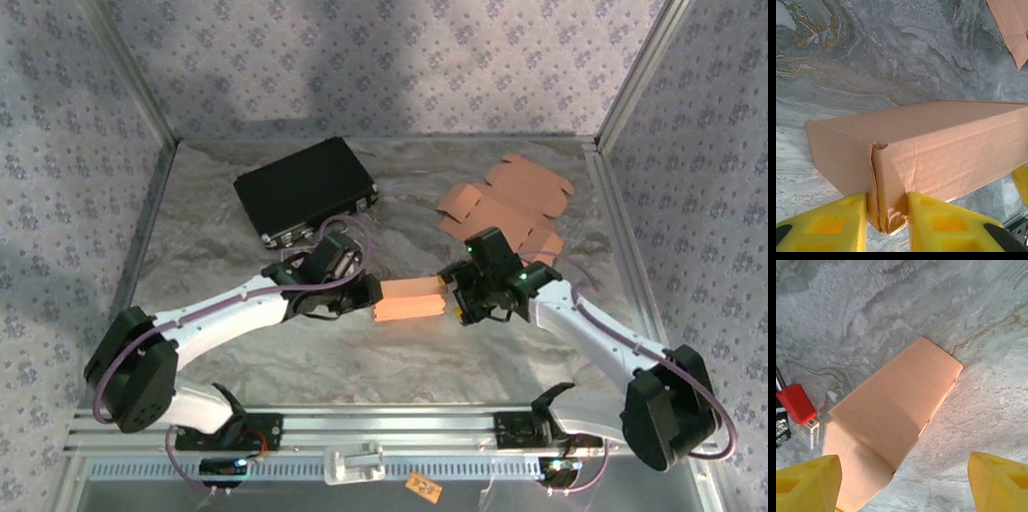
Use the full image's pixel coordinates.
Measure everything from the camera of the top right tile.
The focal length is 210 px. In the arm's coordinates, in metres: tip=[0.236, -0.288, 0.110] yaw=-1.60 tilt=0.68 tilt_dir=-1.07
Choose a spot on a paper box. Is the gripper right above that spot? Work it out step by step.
Paper box: pixel (933, 152)
Going straight down, the gripper lands at: (886, 203)
Error right in the image: about 0.022 m
Error up in the image: about 0.022 m
Image right, in the arm's axes = (cos(yaw), sin(yaw)) = (cos(-1.60), sin(-1.60)) = (-0.029, -1.000)
Image up, in the arm's axes = (-sin(yaw), cos(yaw)) = (1.000, -0.029)
Move = error right * image right + error up * image up = 0.022 * (-0.029, -1.000) + 0.022 * (1.000, -0.029) = (0.021, -0.023) m
Goal = tip + move = (0.236, -0.288) + (0.021, -0.023) = (0.257, -0.311) m
Length of the move = sqrt(0.021^2 + (-0.023)^2) = 0.031 m
Lined up (within 0.02 m)? 0.031 >= 0.02, so no
